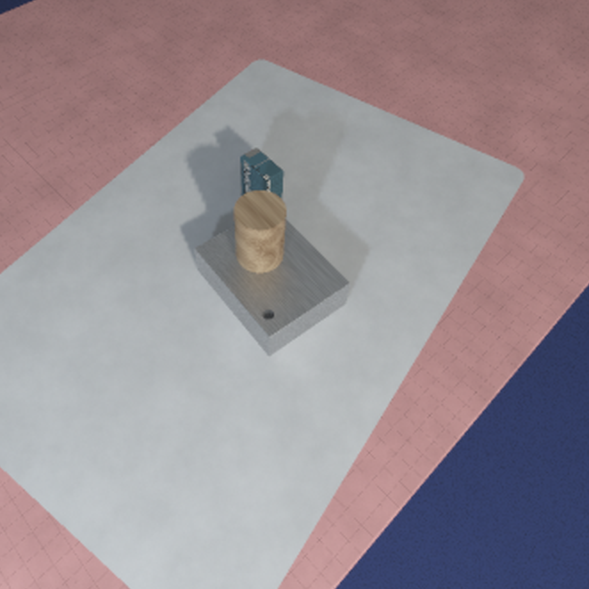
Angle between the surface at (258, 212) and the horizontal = 0 degrees
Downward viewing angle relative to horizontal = 58 degrees
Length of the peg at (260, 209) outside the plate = 6.8 centimetres
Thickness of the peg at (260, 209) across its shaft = 4.8 centimetres
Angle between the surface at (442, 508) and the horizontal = 0 degrees
